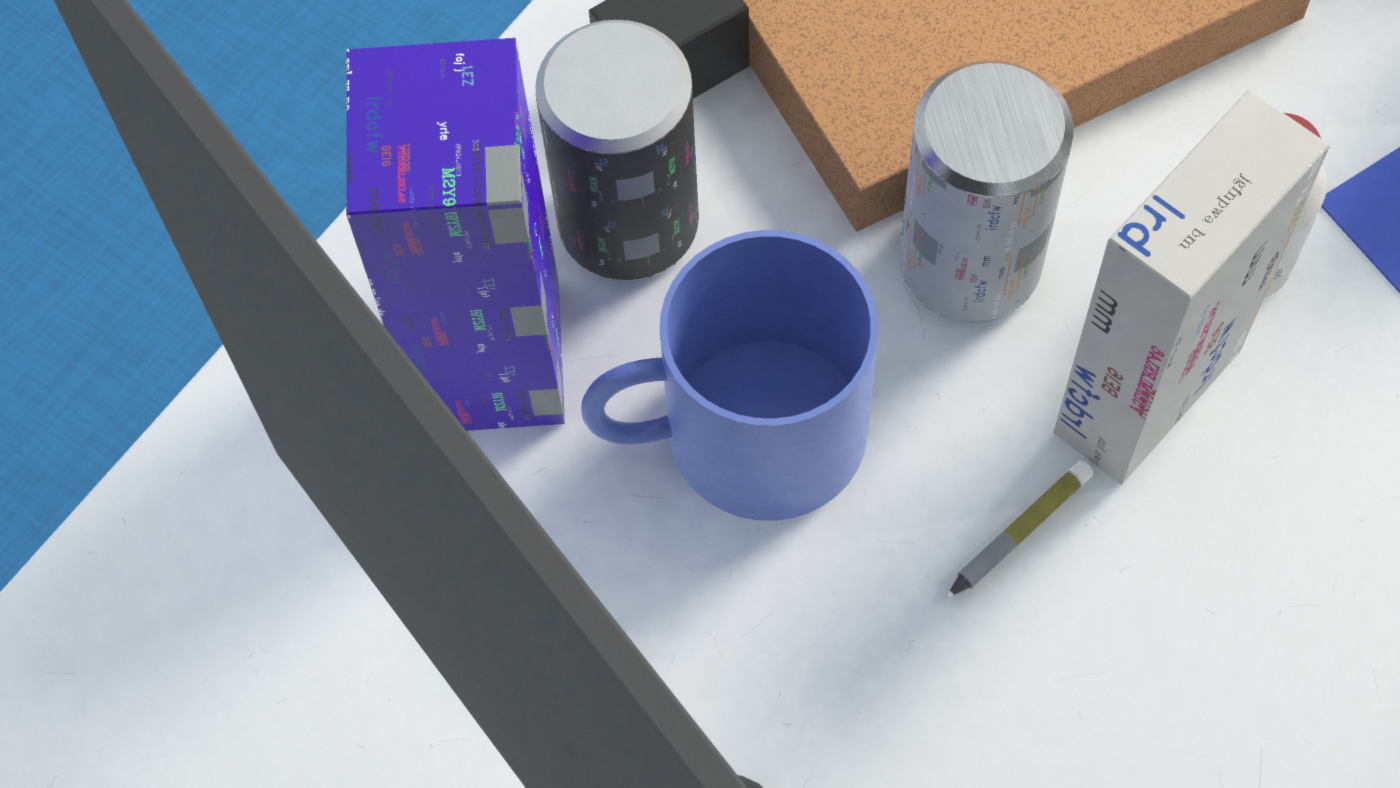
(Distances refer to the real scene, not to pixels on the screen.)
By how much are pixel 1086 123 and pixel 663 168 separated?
231 mm

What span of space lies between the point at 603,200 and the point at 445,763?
0.249 meters

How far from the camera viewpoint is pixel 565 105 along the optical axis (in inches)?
37.18

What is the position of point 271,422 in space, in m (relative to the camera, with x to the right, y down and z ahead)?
(-0.153, 0.010, 0.806)

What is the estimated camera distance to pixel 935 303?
102.4 cm

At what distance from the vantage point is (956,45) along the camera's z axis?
1050 millimetres

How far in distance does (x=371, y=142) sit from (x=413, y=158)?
1.8cm

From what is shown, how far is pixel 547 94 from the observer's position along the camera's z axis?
947mm

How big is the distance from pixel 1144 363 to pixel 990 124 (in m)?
0.120

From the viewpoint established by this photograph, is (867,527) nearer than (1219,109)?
Yes

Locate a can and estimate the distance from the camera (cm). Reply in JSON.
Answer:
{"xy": [983, 189], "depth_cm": 92.5}

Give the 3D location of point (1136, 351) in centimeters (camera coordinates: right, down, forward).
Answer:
(17.3, -1.7, 89.5)

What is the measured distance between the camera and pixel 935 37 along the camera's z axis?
1052 millimetres

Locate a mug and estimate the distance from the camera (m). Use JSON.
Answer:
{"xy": [758, 360], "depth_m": 1.023}

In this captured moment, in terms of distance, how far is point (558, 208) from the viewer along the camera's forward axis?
40.00 inches

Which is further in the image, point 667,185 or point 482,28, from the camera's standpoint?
point 482,28

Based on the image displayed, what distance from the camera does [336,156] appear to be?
1971 millimetres

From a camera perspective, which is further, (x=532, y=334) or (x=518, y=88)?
(x=532, y=334)

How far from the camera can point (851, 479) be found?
1.002 meters
